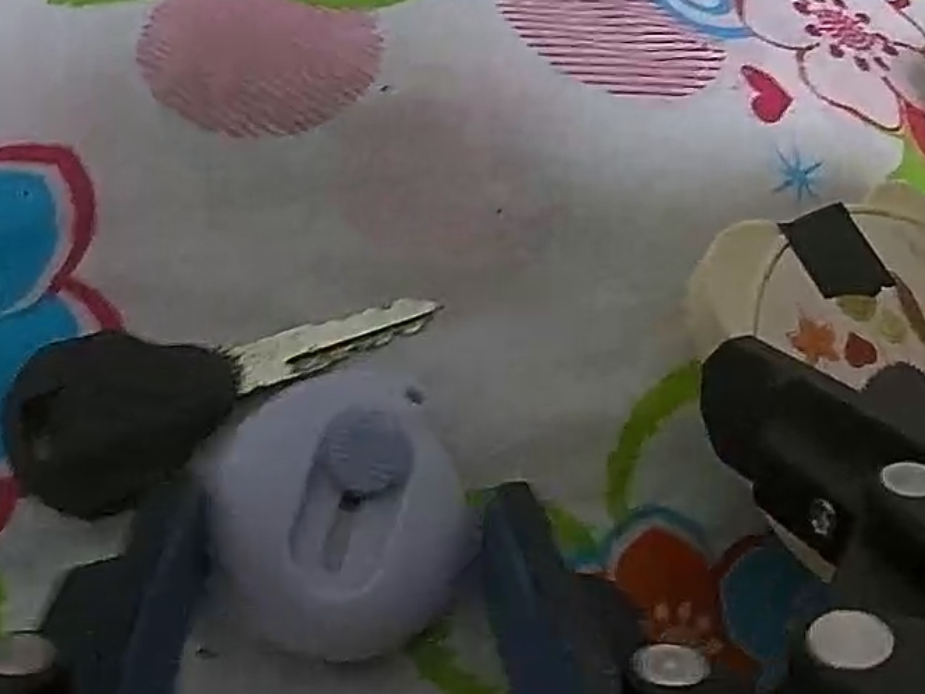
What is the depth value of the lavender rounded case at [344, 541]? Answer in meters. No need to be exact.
It's roughly 0.12 m from the lens.
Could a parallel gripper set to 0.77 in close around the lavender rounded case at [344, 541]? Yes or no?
No.
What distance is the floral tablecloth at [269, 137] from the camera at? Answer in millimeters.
Looks like 171 mm.
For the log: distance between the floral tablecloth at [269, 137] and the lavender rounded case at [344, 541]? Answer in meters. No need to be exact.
About 0.09 m.
